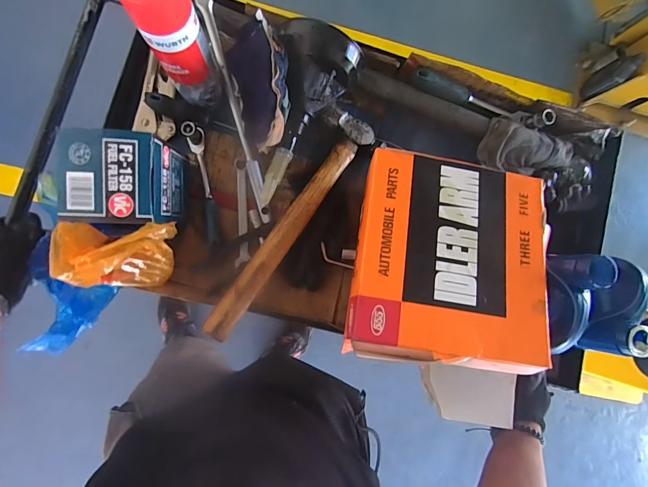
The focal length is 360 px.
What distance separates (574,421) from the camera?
4.740 ft

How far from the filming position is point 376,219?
1.360ft

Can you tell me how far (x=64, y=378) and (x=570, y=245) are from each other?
1.529 metres

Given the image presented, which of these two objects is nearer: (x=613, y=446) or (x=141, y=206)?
(x=141, y=206)

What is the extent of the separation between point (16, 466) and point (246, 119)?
140.9 cm

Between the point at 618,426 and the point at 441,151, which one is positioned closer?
the point at 441,151

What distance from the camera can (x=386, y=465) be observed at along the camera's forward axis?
1350 millimetres

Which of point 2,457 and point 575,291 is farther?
point 2,457

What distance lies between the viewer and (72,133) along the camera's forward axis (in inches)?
15.01

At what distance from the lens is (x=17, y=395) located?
1174 mm

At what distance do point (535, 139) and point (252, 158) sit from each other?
46.2 centimetres

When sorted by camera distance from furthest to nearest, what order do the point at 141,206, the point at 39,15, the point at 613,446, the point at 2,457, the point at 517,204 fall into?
1. the point at 39,15
2. the point at 613,446
3. the point at 2,457
4. the point at 517,204
5. the point at 141,206

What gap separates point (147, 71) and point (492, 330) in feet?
1.945

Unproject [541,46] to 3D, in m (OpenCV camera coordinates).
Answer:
(0.906, -0.819, 1.494)

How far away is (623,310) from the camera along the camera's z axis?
437 millimetres

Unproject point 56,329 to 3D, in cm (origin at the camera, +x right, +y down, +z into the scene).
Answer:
(-32.6, 10.4, 43.7)

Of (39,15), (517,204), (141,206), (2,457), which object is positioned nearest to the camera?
(141,206)

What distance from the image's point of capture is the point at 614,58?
57.44 inches

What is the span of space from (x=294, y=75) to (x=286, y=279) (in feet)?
0.955

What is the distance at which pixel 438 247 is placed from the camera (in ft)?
1.356

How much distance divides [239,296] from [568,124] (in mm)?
625

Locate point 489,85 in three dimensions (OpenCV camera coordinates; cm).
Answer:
(27.0, -25.8, 58.7)

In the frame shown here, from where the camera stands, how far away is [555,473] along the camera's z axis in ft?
5.171
